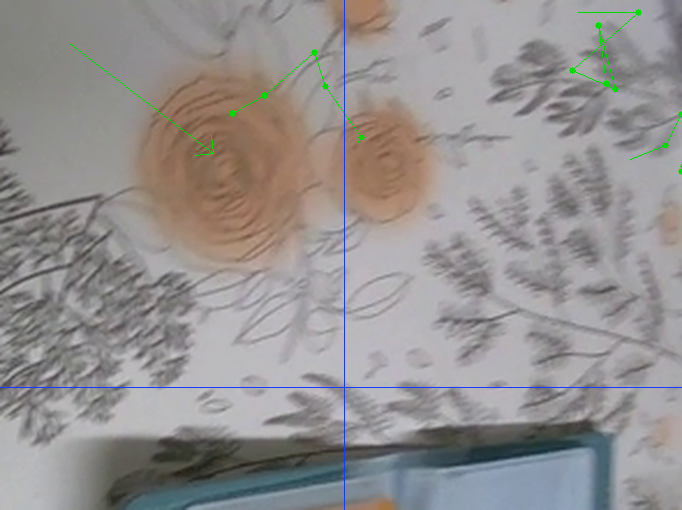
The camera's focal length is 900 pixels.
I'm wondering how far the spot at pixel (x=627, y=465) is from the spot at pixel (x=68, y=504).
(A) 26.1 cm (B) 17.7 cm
B
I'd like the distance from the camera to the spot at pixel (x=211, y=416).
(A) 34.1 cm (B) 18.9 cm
B
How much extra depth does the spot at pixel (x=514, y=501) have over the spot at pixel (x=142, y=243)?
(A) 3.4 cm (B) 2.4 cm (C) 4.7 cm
C
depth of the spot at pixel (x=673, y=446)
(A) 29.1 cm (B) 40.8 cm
A
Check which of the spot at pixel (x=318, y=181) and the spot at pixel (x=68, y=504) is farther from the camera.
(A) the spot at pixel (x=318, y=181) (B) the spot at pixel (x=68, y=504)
A
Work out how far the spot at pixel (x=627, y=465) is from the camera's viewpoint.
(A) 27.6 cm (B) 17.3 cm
A
